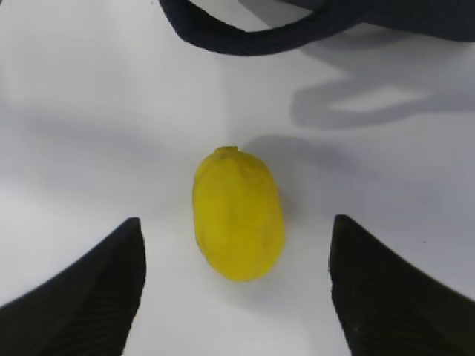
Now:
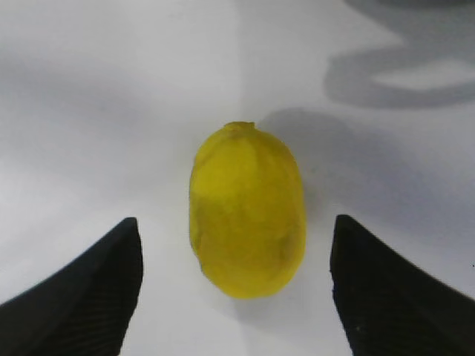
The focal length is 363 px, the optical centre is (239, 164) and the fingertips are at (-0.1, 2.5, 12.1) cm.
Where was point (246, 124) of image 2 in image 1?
[231, 148]
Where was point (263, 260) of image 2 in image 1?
[251, 248]
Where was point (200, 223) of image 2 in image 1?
[202, 224]
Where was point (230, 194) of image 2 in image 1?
[223, 200]
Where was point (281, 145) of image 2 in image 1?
[259, 161]
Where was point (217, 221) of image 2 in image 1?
[215, 221]
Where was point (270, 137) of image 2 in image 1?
[250, 156]
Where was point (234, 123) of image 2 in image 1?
[222, 148]
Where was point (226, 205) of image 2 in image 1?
[220, 208]
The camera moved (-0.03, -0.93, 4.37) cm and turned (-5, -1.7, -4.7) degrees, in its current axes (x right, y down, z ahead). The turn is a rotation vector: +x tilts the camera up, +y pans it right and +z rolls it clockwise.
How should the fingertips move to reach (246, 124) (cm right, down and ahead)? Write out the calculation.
In image 1: (231, 148)
Lens distortion: small
Without the rotation = (231, 148) rotated by (5, 1.7, 4.7) degrees = (244, 116)
Parallax in y = 116 - 124 = -8 px, too small to triangulate
Estimated depth: about 15.2 cm
Right of the camera = (x - centre x) * depth / focal length = (246 - 239) * 15.2 / 363 = 0.3 cm
Down from the camera = (y - centre y) * depth / focal length = (124 - 164) * 15.2 / 363 = -1.7 cm
Offset = (right, down, depth) - fingertips = (0.3, -1.7, 15.2) - (-0.1, 2.5, 12.1) = (0.4, -4.2, 3.1) cm
Would the fingertips close on that exact spot? no
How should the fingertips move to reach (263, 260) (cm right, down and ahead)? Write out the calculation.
In image 1: (251, 248)
Lens distortion: small
Without the rotation = (251, 248) rotated by (5, 1.7, 4.7) degrees = (256, 216)
Parallax in y = 216 - 260 = -44 px
Pixels from centre = 216 - 164 = 52 px
Depth = (focal length * move down - pixels from centre * move ahead) / parallax = (363 * (-0.93) - 52 * 4.37) / (-44) = (-337.59 - 227.24) / (-44) = -564.83 / (-44) = 12.8 cm
Right of the camera = (x - centre x) * depth / focal length = (263 - 239) * 12.8 / 363 = 0.8 cm
Down from the camera = (y - centre y) * depth / focal length = (260 - 164) * 12.8 / 363 = 3.4 cm
Offset = (right, down, depth) - fingertips = (0.8, 3.4, 12.8) - (-0.1, 2.5, 12.1) = (0.9, 0.9, 0.7) cm
Would the fingertips close on that exact spot? maybe
